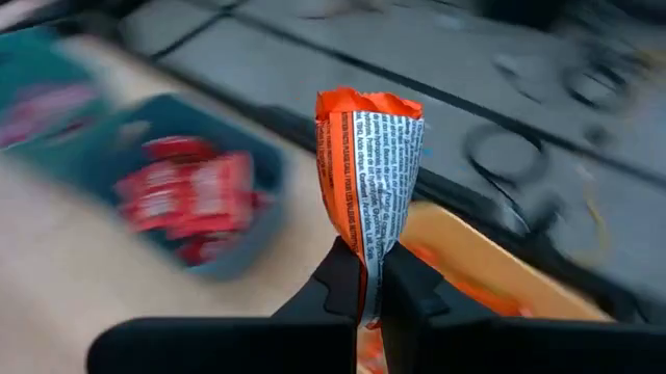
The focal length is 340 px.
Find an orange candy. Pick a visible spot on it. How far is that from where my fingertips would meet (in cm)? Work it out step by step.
Where the fingertips would meet: pixel (368, 246), depth ~ 10.9 cm
Orange candy: pixel (368, 170), depth ~ 9.0 cm
Ahead = object depth - fingertip depth = 9.0 - 10.9 = -1.9 cm
Right of the fingertips ~ -0.2 cm
Down from the fingertips ~ -2.3 cm
Total distance = sqrt(ahead**2 + right**2 + down**2) = sqrt((-1.9)**2 + (-0.2)**2 + (-2.3)**2) = 3.0 cm
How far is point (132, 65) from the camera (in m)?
0.53
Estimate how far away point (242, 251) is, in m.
0.29
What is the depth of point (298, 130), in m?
0.42
